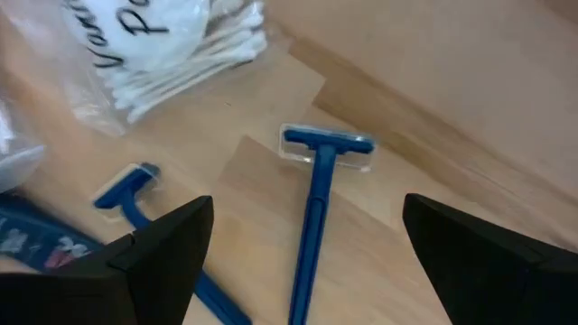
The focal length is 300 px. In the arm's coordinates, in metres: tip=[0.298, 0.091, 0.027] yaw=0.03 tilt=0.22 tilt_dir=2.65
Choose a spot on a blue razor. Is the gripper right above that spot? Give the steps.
Blue razor: at (331, 143)
Spot straight below the gripper: (323, 182)
Gap right in the image ~ 0.004 m
Gap up in the image ~ 0.019 m
Image right, in the arm's axes = (cos(yaw), sin(yaw)) = (cos(0.03), sin(0.03)) = (1.000, 0.030)
Image up, in the arm's axes = (-sin(yaw), cos(yaw)) = (-0.030, 1.000)
Move = gap right * image right + gap up * image up = 0.004 * (1.000, 0.030) + 0.019 * (-0.030, 1.000) = (0.003, 0.019) m
Target = tip + move = (0.298, 0.091) + (0.003, 0.019) = (0.301, 0.110) m
Distance to move = sqrt(0.003**2 + 0.019**2) = 0.019 m
Lined up (within 0.02 m)? 0.019 < 0.02, so yes
